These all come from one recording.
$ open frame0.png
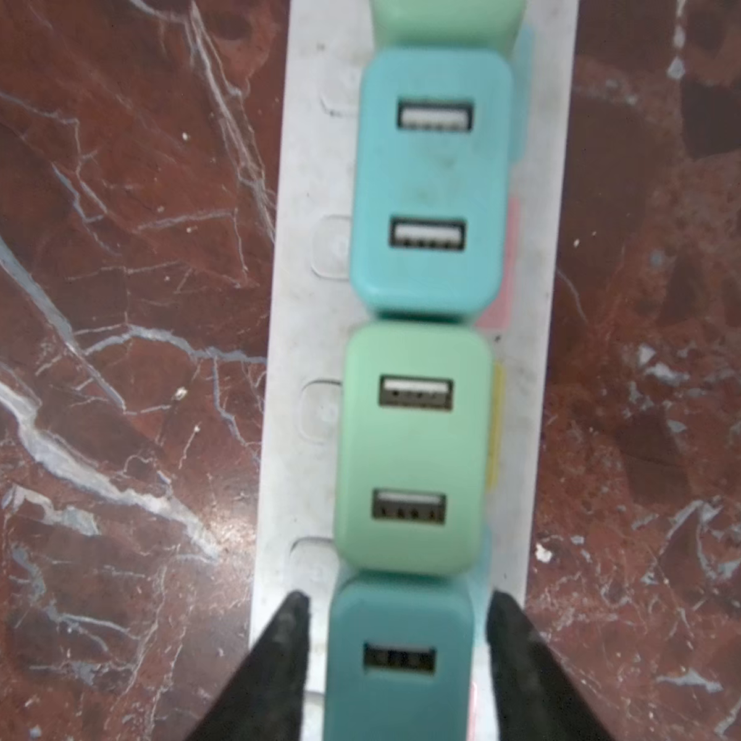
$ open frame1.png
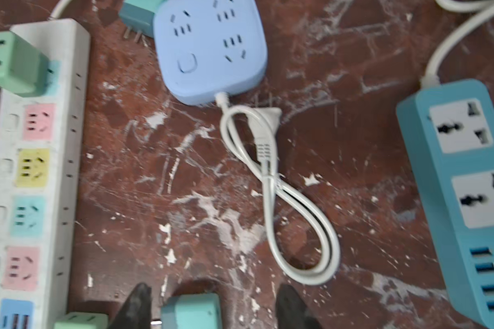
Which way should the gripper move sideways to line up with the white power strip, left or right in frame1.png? left
